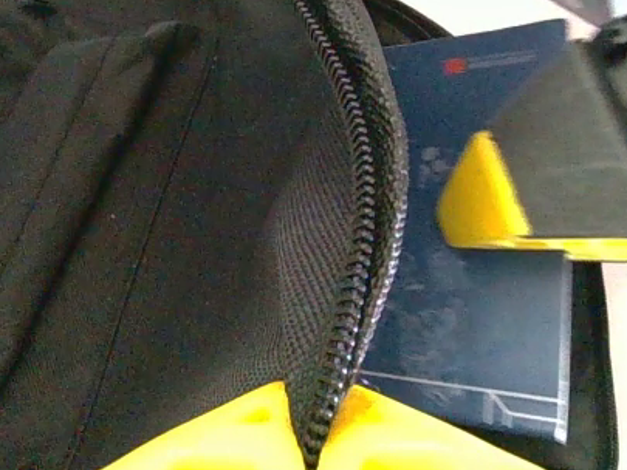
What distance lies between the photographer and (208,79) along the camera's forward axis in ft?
0.992

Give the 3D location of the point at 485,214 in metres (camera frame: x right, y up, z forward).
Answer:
(0.051, 0.006, 0.182)

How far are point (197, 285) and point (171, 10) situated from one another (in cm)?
15.0

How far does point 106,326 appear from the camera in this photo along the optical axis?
0.859 feet

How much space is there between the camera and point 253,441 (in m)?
0.075

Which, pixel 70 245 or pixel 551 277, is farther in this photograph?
pixel 70 245

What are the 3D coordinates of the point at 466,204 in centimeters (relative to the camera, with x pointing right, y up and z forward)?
(4.8, 1.0, 19.0)

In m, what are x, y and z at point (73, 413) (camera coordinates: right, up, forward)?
(-0.097, -0.072, 0.249)

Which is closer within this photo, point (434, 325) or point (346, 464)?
point (346, 464)

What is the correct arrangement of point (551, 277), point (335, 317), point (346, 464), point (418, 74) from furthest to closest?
point (418, 74)
point (551, 277)
point (335, 317)
point (346, 464)

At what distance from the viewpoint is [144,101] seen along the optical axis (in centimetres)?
29.2

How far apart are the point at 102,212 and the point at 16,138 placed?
53mm

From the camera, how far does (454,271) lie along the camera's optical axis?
200mm

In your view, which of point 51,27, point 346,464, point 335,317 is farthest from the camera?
point 51,27

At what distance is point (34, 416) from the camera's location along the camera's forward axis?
0.247 meters

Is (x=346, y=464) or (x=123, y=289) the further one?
(x=123, y=289)

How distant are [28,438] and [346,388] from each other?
206 mm

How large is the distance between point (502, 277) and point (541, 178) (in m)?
0.036

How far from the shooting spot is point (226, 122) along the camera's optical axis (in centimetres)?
29.1

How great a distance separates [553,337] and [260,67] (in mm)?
187

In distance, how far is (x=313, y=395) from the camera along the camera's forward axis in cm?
8.5

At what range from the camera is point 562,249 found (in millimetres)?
179

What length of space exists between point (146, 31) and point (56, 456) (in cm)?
19.9
